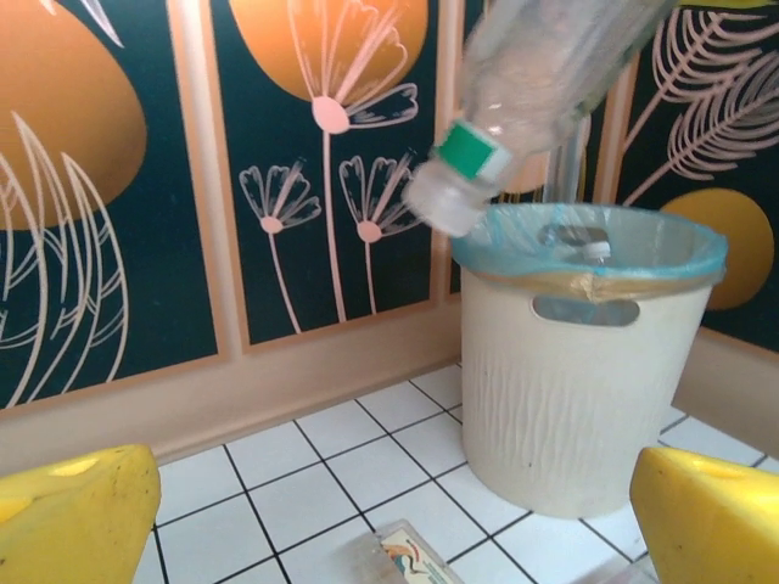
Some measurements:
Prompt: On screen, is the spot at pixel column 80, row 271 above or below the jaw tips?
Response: above

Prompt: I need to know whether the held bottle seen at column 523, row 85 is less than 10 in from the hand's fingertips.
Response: yes

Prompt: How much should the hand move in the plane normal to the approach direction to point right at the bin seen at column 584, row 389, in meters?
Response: right 0.173 m / down 0.193 m

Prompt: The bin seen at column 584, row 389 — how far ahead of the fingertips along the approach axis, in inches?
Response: about 10.9 in

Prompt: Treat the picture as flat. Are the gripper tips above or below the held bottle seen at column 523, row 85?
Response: below

